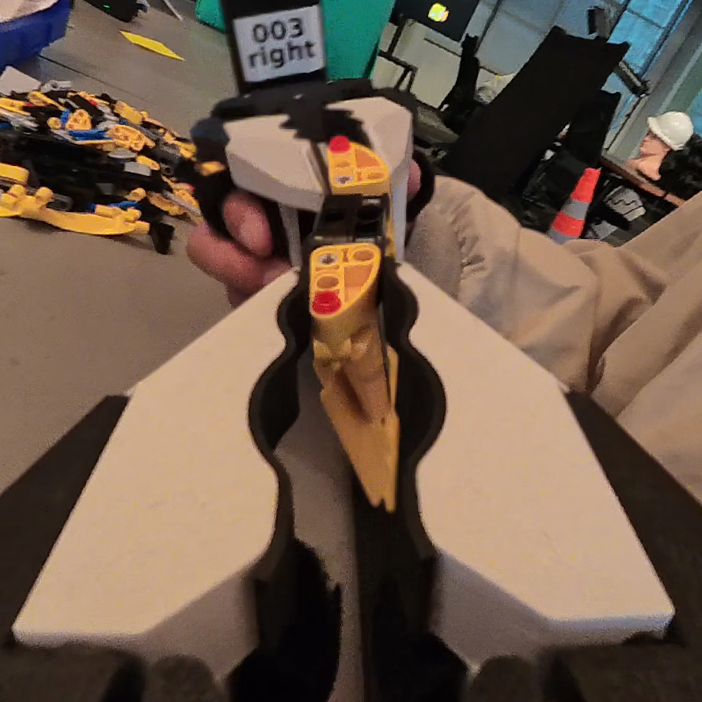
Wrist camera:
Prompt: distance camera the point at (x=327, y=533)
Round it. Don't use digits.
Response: Twenty-seven centimetres.

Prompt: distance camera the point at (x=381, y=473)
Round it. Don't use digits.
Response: Fourteen centimetres.

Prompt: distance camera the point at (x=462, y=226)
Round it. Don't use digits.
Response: Forty-one centimetres.

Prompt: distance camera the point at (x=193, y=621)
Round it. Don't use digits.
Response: Seven centimetres.

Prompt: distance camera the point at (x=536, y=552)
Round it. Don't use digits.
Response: Seven centimetres.

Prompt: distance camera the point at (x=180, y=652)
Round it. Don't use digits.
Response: Six centimetres.

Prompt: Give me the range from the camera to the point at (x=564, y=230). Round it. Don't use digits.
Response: Two hundred eighteen centimetres.

